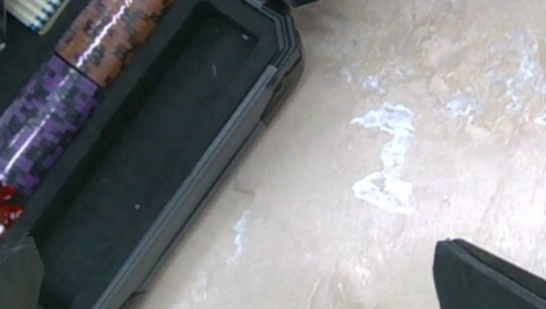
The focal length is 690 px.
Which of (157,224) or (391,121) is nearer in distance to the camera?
(157,224)

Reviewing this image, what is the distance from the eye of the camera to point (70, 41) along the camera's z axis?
34.6 centimetres

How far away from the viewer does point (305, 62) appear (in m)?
0.395

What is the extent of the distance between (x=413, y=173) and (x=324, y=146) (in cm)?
5.0

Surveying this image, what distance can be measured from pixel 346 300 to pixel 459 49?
5.84 inches

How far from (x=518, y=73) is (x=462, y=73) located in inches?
1.13

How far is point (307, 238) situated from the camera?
1.245ft

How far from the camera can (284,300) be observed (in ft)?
1.235

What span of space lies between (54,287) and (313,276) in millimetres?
137

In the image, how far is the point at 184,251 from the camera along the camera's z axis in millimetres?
391

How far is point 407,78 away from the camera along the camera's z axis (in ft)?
1.255

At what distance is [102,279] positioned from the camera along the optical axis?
34.5 cm

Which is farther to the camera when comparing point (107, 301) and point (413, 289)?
point (413, 289)

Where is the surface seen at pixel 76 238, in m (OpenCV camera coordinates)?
(-0.105, 0.044, 0.370)

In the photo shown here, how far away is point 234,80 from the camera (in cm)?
36.9

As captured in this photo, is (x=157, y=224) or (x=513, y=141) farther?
(x=513, y=141)

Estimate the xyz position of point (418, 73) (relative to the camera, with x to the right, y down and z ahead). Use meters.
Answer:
(0.080, -0.045, 0.382)

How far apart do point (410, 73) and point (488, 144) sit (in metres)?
0.056

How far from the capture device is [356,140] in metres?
0.382

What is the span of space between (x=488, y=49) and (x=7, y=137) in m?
0.259

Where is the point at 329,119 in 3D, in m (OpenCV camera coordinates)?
(0.031, -0.020, 0.387)
